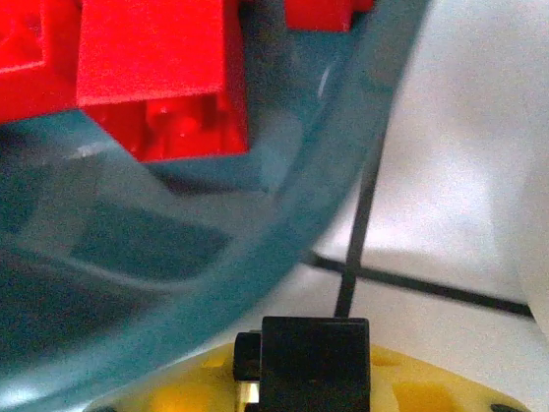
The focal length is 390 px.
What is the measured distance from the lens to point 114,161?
11.3 centimetres

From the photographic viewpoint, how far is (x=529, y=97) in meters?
0.11

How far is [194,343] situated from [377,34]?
0.10 m

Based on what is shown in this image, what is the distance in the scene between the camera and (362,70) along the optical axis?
115mm

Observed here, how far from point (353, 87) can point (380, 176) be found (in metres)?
0.03

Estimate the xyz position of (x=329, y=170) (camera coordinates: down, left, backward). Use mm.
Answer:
(-10, -15, -106)

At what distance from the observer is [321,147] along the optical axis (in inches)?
4.23

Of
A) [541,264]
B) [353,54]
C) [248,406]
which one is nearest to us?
[248,406]

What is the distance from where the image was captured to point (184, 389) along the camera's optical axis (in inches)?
2.71

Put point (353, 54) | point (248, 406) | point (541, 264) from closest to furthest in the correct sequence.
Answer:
point (248, 406), point (541, 264), point (353, 54)

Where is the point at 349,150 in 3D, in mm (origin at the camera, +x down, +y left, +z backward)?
(-15, -21, -108)

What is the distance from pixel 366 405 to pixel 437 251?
0.171ft

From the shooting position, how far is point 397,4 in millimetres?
121

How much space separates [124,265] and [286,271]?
43mm

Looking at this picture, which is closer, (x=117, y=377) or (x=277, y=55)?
(x=117, y=377)

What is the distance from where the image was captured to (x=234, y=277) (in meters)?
0.10

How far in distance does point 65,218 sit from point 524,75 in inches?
5.44

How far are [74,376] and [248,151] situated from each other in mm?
73

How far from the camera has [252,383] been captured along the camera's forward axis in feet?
0.23

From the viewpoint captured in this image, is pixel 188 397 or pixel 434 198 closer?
pixel 188 397

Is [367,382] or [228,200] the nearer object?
[367,382]

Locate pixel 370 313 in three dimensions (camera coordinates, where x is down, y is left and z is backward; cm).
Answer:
(2.7, -2.4, -9.7)

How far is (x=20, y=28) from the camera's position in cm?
10.2
